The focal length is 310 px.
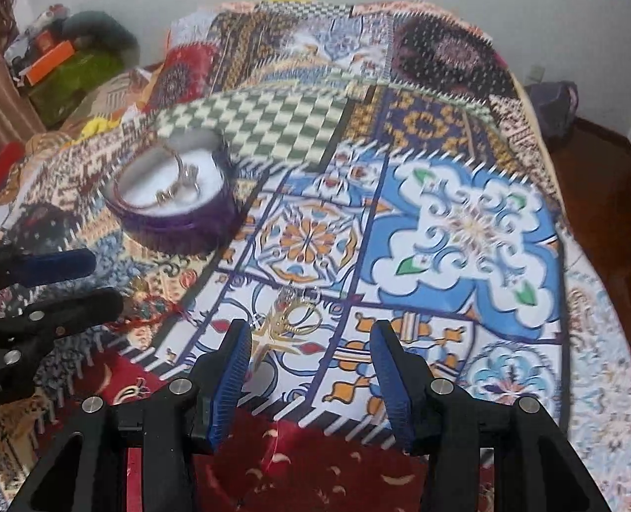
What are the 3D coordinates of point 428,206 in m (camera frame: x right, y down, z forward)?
(0.074, -0.033, 0.190)

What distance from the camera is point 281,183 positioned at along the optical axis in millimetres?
214

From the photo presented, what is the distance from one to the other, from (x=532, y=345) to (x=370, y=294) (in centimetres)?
9.9

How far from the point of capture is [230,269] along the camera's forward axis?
17.5cm

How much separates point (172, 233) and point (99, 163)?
0.693ft

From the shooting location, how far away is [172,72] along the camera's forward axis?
516 millimetres

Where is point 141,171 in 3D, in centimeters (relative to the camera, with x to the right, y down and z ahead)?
(-13.2, -6.5, 19.9)

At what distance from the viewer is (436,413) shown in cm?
6.9

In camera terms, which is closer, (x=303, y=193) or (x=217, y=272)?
(x=217, y=272)

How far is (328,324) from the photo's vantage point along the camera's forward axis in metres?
0.15

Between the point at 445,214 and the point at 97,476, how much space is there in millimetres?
209

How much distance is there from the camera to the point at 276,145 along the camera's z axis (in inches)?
9.46

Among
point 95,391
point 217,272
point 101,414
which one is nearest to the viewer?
point 101,414

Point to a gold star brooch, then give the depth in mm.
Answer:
(282, 327), 150 mm

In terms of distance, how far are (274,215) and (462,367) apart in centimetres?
14.4

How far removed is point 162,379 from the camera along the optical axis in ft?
0.40

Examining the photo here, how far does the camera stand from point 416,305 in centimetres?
15.2

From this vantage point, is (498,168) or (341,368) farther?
(498,168)
